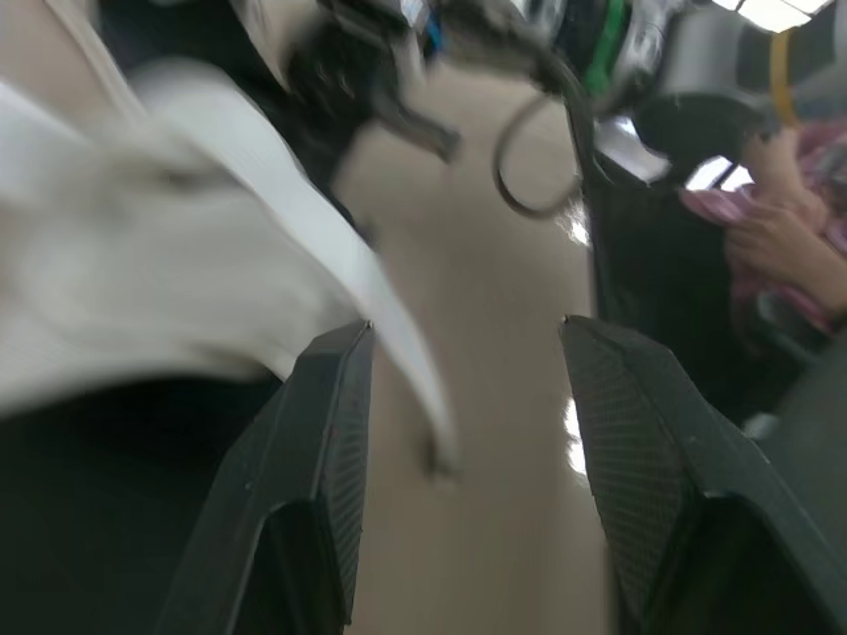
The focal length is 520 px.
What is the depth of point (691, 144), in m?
0.341
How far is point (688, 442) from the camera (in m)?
0.061
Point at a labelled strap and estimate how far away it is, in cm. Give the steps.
Pixel: (781, 91)
Edges: (781, 32), (786, 126)
Size in pixels = √((786 - 781)² + (126 - 32)²) = 94 px
Actual size ≈ 5.0 cm
Distance = focal length · actual size / size in pixels = 520 · 5.0 / 94 = 27.7 cm
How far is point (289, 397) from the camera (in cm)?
7.0
